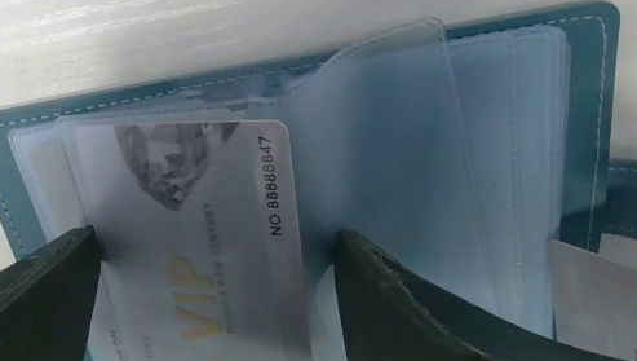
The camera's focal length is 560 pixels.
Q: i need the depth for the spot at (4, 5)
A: Roughly 12.3 centimetres from the viewpoint.
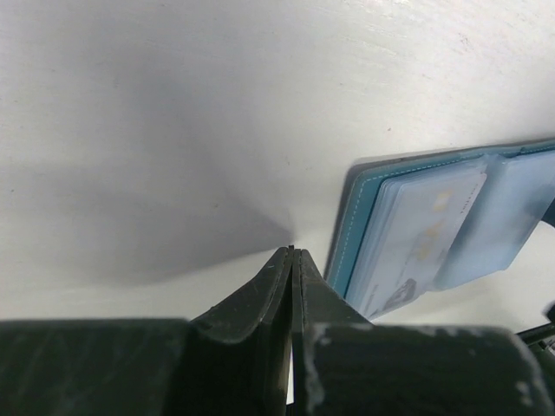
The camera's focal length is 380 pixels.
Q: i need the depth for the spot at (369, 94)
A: Roughly 12.9 centimetres from the viewpoint.
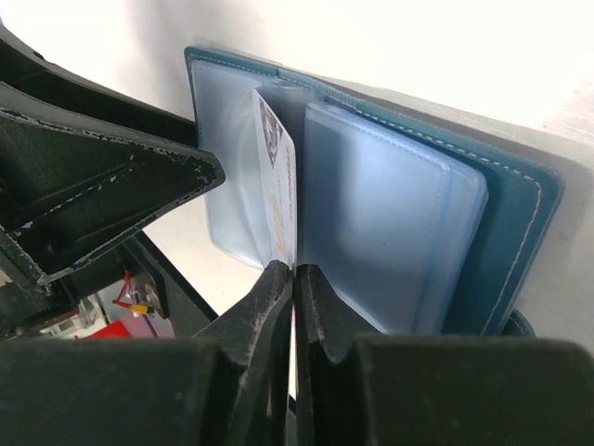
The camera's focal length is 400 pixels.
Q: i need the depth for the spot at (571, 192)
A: Roughly 9.1 centimetres from the viewpoint.
